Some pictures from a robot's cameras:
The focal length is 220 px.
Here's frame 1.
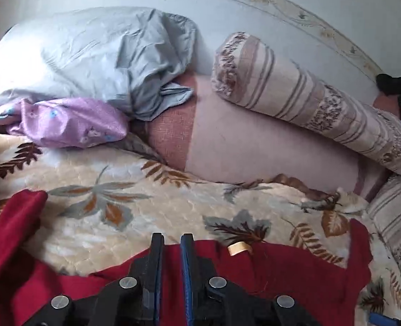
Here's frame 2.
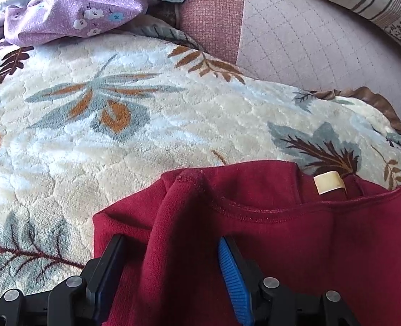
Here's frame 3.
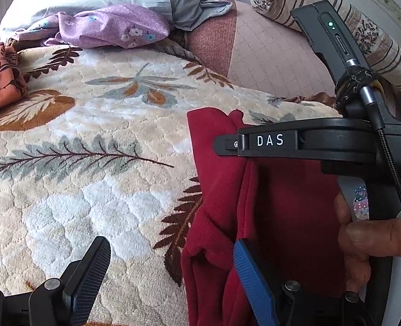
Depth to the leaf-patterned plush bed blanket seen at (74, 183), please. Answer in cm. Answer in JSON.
{"estimate_cm": 18.2}
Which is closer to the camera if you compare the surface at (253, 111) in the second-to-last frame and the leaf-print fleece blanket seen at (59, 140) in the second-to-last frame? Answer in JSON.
{"estimate": "leaf-print fleece blanket seen at (59, 140) in the second-to-last frame"}
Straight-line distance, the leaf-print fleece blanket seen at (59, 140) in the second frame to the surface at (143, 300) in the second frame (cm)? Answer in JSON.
{"estimate_cm": 15.1}
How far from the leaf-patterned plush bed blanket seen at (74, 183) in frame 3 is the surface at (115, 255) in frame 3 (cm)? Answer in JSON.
{"estimate_cm": 8.2}
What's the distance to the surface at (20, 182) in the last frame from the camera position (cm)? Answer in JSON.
{"estimate_cm": 16.1}
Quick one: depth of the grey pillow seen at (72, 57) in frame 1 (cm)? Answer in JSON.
{"estimate_cm": 42.1}
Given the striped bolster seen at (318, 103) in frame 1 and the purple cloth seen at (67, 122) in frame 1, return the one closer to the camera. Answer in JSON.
{"estimate": "purple cloth"}
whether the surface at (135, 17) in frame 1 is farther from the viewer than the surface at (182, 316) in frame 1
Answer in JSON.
{"estimate": true}
